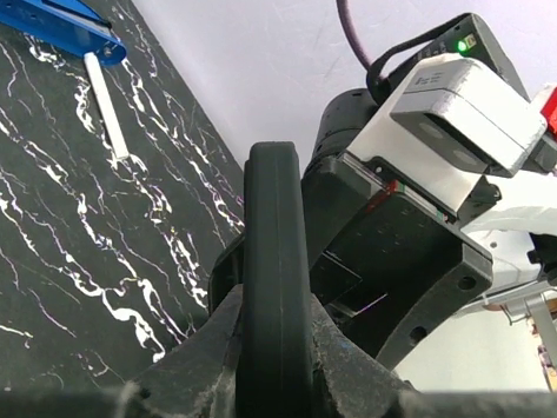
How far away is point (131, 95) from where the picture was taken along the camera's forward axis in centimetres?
61.1

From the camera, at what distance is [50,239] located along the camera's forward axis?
0.421m

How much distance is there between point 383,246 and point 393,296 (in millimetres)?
26

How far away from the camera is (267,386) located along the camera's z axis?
0.080 m

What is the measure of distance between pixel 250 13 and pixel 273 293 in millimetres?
700

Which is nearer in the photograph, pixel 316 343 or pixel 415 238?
pixel 316 343

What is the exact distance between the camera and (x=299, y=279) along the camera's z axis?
3.60 inches

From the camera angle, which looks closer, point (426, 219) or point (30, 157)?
point (426, 219)

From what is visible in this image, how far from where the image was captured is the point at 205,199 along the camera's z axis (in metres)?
0.668

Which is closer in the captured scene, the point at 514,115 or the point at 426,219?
the point at 514,115

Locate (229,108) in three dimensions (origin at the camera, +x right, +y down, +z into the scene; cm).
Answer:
(-7.5, -15.2, 78.9)

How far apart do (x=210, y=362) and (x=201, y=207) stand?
1.878ft

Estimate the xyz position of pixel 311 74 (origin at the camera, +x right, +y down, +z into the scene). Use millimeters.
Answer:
(48, -195, 753)

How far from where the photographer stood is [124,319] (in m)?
0.456

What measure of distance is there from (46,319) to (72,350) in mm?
32

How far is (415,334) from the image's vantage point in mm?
232

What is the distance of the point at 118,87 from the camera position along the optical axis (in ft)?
1.953
